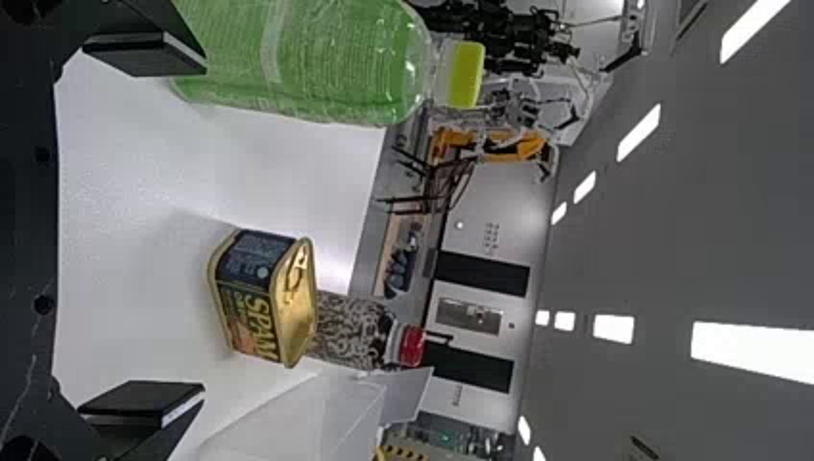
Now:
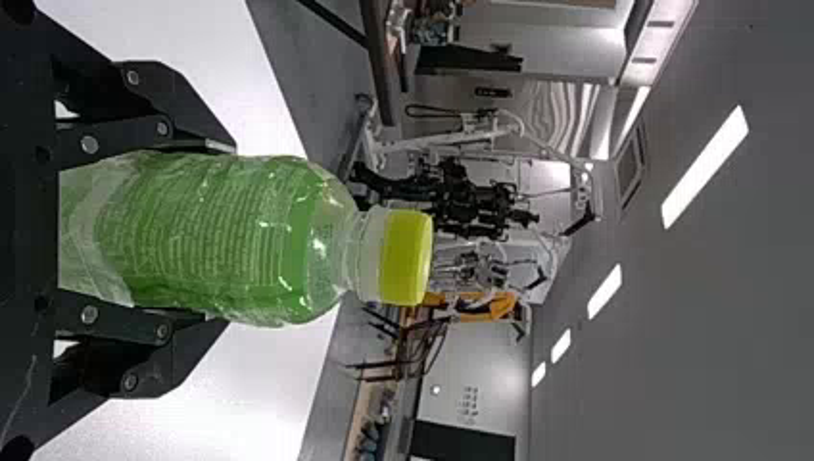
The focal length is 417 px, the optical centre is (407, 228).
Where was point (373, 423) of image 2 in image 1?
[402, 251]
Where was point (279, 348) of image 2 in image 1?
[342, 166]
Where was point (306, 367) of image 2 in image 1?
[361, 184]
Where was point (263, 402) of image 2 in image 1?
[334, 206]
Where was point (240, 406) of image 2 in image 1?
[321, 205]
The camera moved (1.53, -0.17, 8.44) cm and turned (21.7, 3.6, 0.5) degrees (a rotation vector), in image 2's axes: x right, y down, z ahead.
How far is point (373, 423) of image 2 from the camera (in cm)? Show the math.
Match in image 1: (402, 251)
Lens distortion: small
Without the rotation = (402, 251) rotated by (-21.7, -3.6, -0.5) degrees = (375, 422)
Disparity in x = 375 - 373 = 2 px, too small to triangulate
Estimated depth: about 469.7 cm
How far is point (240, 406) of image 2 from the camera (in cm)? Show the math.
Match in image 1: (321, 205)
Lens distortion: small
Without the rotation = (321, 205) rotated by (-21.7, -3.6, -0.5) degrees = (288, 370)
Disparity in x = 288 - 240 = 48 px
Pixels from centre = 288 - 407 = -119 px
Depth = (focal length * move right - pixels from centre * move ahead) / disparity = (417 * 1.53 - (-119) * 8.44) / 48 = (638.01 - (-1004.36)) / 48 = 1642.37 / 48 = 34.2 cm
